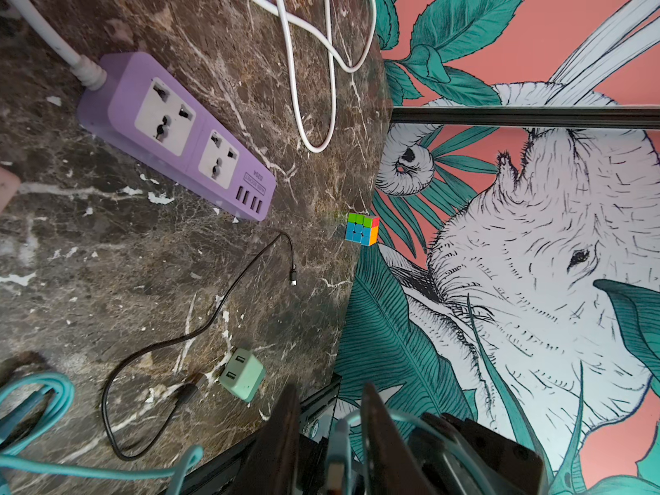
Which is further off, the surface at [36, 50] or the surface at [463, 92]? The surface at [463, 92].
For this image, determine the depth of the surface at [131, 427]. Around 9.1 inches.
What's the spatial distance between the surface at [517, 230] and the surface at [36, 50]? Around 32.0 inches.
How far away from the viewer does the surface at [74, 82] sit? Around 6.1 inches.
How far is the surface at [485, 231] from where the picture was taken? Around 27.7 inches.
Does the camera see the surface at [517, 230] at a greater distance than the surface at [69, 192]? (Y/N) Y.
